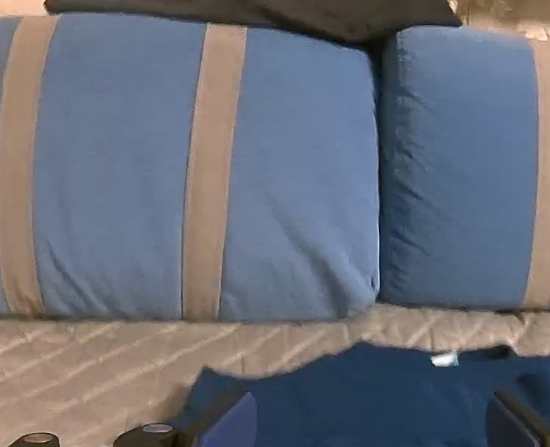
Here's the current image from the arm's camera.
| the spot at pixel (214, 167) distance from viewpoint | 55.2 centimetres |
| the spot at pixel (350, 338) ↔ the spot at pixel (172, 109) distance | 30.1 centimetres |
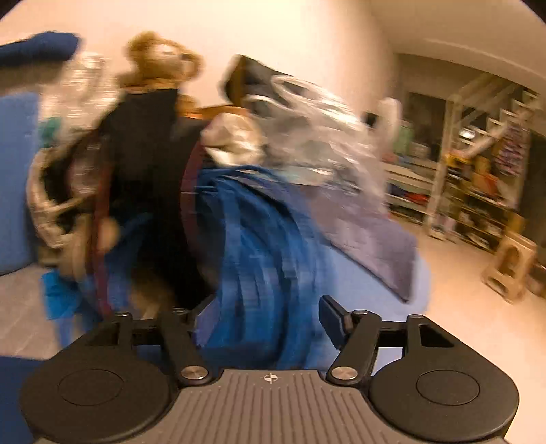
| the spot at pixel (287, 257) distance from viewpoint | 22.4 centimetres |
| the spot at pixel (287, 257) ↔ the spot at pixel (66, 253) distance | 31.0 centimetres |
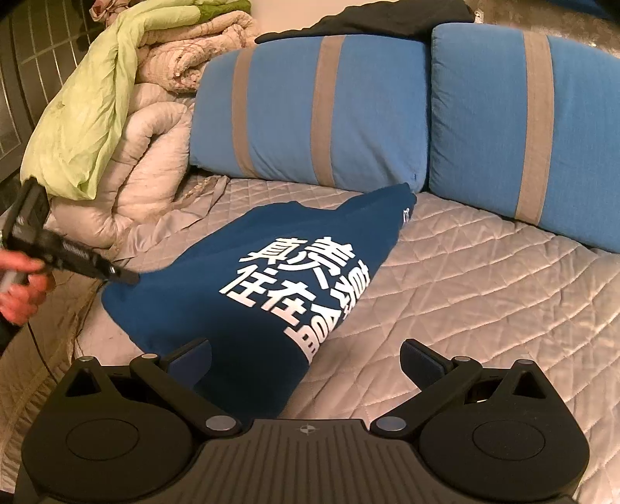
| the spot at pixel (419, 171) distance from viewpoint | 45.7 centimetres |
| the spot at pixel (320, 97) ↔ the spot at pixel (419, 171) distance | 23.1 centimetres |
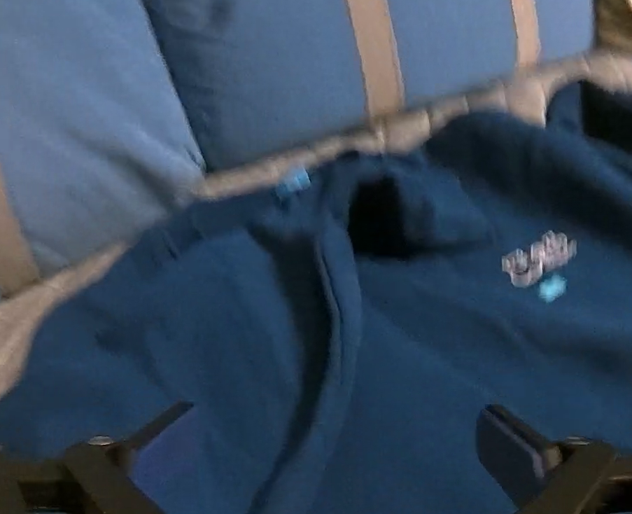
| the spot at pixel (479, 245) distance from viewpoint | 36.7 centimetres |
| the spot at pixel (479, 245) ↔ the spot at pixel (489, 50) distance | 31.4 centimetres |
